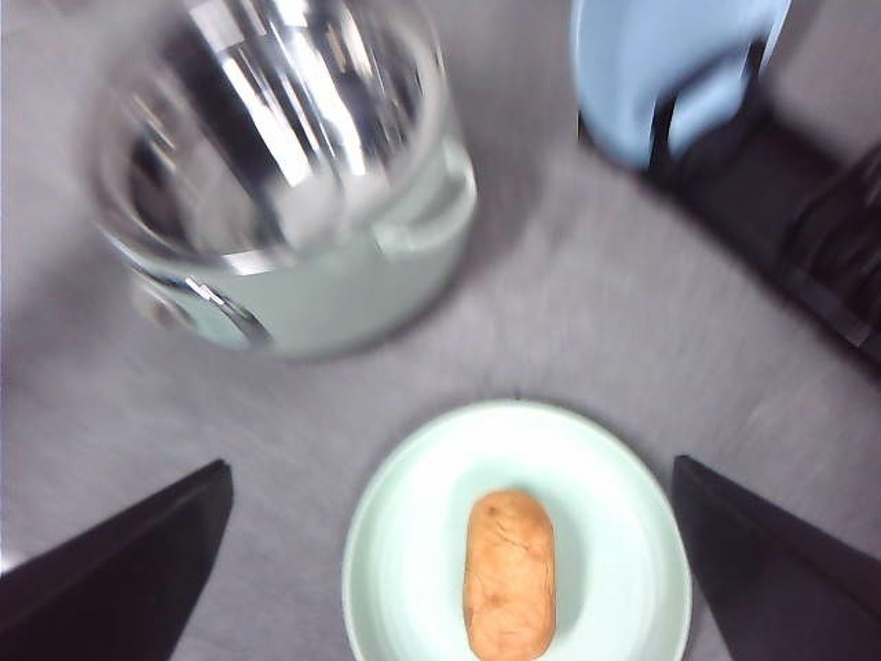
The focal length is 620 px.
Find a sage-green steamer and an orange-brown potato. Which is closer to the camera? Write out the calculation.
Sage-green steamer: at (277, 181), depth ≈ 49.9 cm
Orange-brown potato: at (510, 573), depth ≈ 33.5 cm
Depths: 33.5 < 49.9
Answer: orange-brown potato
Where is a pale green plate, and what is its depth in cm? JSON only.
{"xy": [401, 552], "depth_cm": 39.1}
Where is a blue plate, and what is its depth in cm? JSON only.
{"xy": [661, 70], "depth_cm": 46.5}
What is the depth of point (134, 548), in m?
0.09
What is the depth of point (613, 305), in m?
0.46
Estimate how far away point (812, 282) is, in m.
0.41
